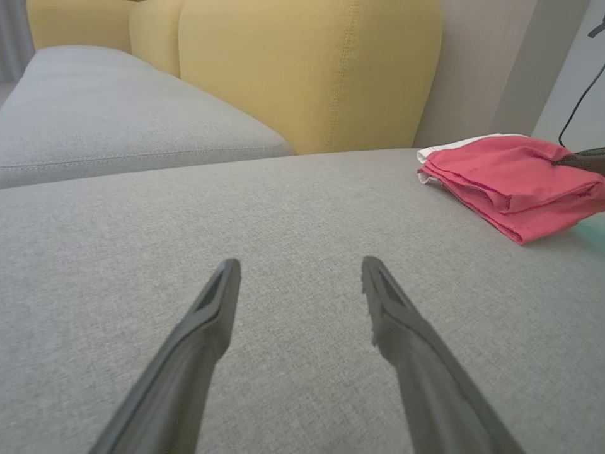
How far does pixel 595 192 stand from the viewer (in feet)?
0.97

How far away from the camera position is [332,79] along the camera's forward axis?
62.8 cm

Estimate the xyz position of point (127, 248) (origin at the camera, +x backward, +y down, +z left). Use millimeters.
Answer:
(-208, 15, 120)

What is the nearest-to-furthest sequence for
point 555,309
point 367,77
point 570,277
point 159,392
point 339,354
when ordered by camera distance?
1. point 159,392
2. point 339,354
3. point 555,309
4. point 570,277
5. point 367,77

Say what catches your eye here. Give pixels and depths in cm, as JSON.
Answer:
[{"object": "folded red garment", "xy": [520, 183], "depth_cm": 32.3}]

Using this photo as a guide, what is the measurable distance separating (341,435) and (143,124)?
23.95 inches

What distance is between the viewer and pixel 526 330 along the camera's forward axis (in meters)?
0.20

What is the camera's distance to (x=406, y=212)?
0.31 meters

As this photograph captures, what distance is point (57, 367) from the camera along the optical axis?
13.1cm

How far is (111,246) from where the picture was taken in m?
0.21

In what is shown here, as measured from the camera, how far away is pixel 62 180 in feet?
1.49

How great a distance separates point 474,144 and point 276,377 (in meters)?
0.38

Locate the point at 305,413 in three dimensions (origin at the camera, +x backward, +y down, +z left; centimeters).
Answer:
(-13.3, 8.3, -0.2)

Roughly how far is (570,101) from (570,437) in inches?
34.02

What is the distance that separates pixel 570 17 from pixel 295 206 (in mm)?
802

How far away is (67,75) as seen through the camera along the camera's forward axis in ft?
2.88

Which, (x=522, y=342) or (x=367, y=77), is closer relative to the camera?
(x=522, y=342)

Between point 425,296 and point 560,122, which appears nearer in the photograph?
point 425,296
